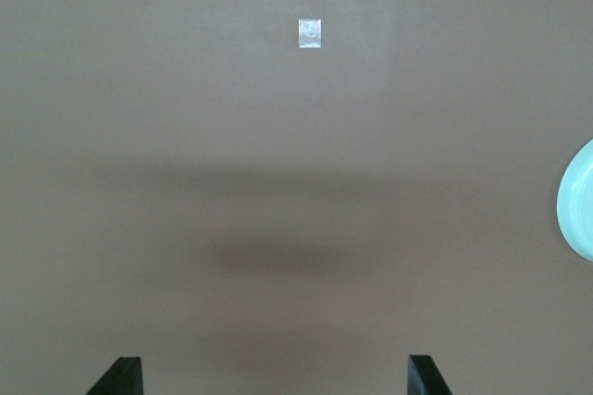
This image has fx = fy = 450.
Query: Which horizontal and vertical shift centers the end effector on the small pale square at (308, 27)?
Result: 0.015 meters right and 0.214 meters up in the tool frame.
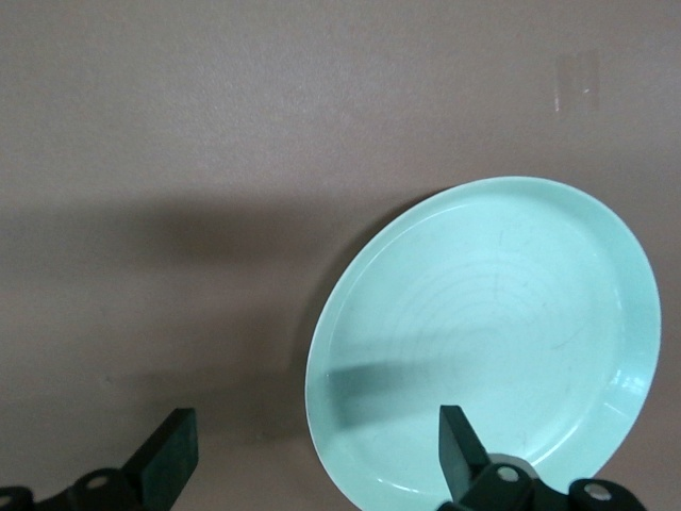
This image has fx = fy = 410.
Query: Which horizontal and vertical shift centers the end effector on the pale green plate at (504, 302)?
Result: 0.089 meters right and 0.038 meters up in the tool frame.
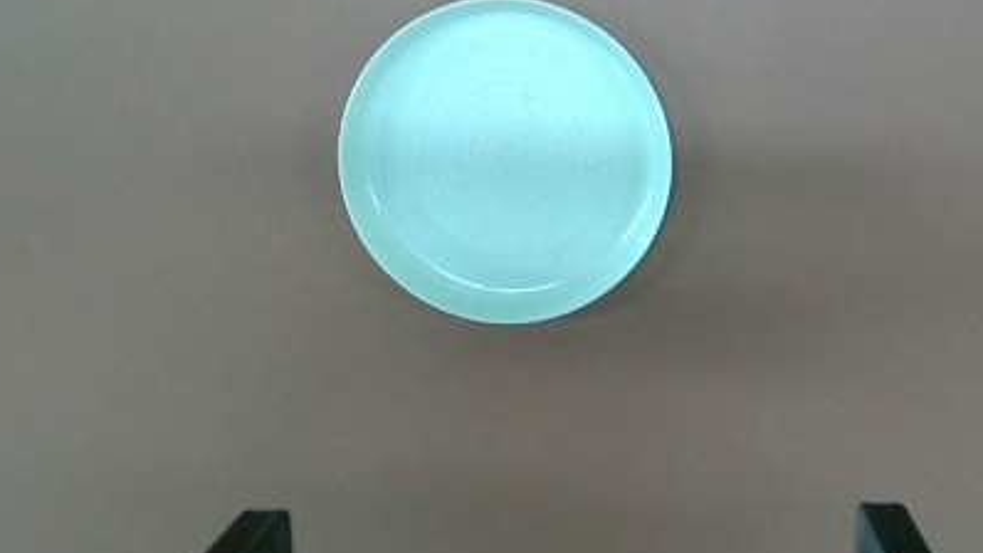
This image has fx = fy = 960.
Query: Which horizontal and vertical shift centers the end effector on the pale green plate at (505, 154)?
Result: 0.064 meters left and 0.036 meters up in the tool frame.
